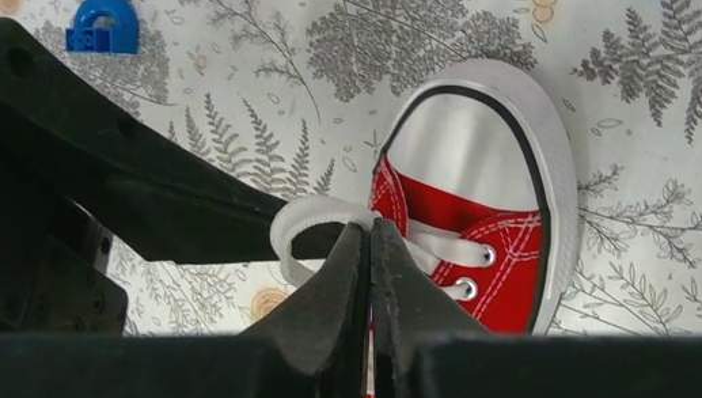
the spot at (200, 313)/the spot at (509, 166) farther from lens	spot at (200, 313)
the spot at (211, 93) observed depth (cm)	35
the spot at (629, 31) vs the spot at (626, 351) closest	spot at (626, 351)
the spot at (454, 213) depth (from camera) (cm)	23
